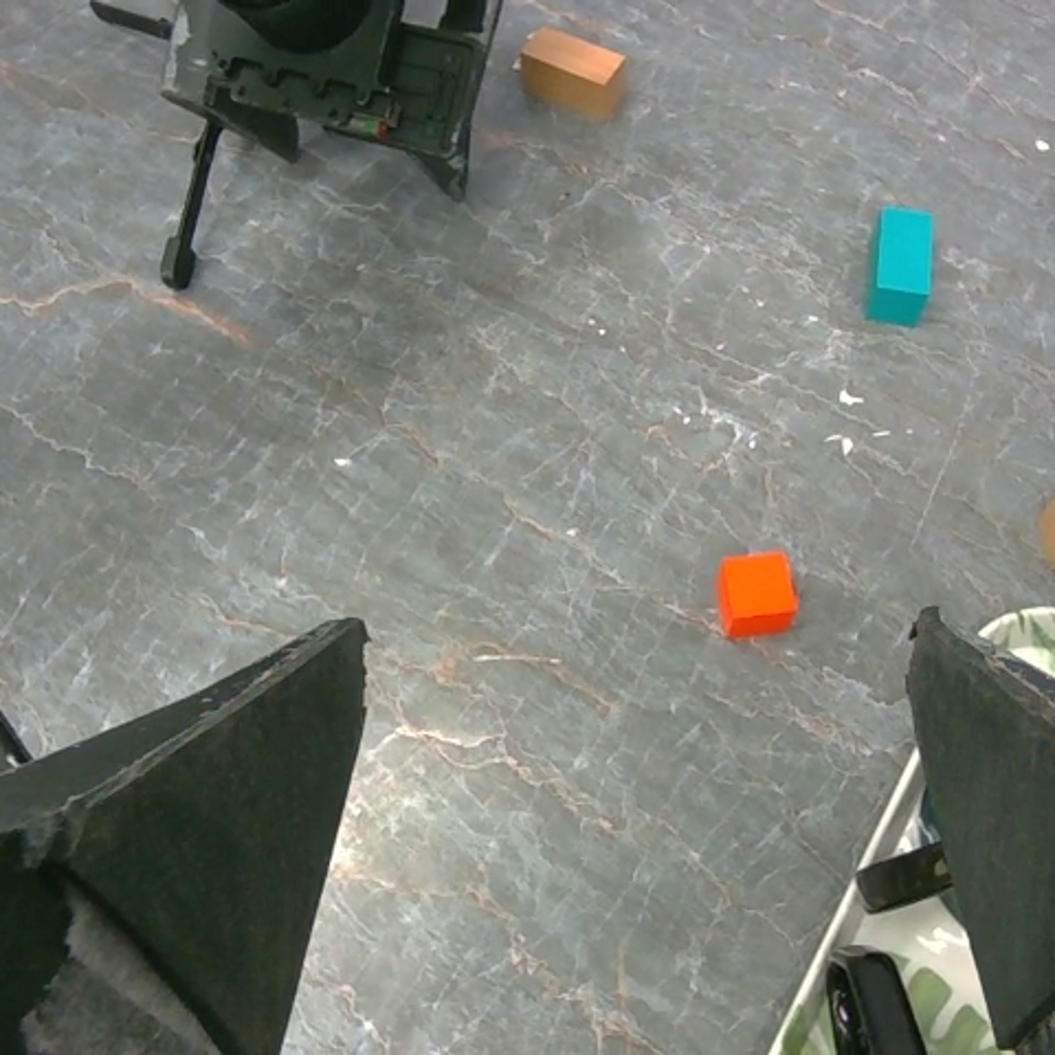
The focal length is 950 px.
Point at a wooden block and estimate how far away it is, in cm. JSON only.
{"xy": [570, 67], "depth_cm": 48.5}
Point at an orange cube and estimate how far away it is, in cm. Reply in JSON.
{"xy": [757, 594], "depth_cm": 36.7}
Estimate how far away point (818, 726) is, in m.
0.37
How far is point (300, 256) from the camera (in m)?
0.46
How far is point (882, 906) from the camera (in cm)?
30.1
